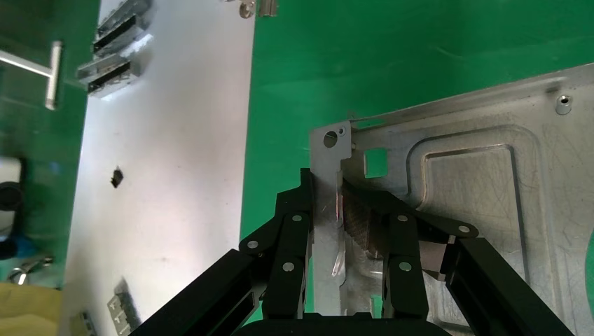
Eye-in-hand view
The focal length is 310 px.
**Find the real distance, not the image one, between the spot at pixel (x=124, y=63) and the spot at pixel (x=125, y=194). Measure in cm.**
21.1

**which one closer to camera, the spot at pixel (x=85, y=265) or the spot at pixel (x=132, y=322)?**
spot at pixel (x=132, y=322)

**what is distance of the spot at pixel (x=82, y=253) to the camera
Measure in cm.**
44.1

**Given the spot at pixel (x=125, y=292) and the spot at pixel (x=124, y=63), return the one farther from the camera.**
spot at pixel (x=124, y=63)

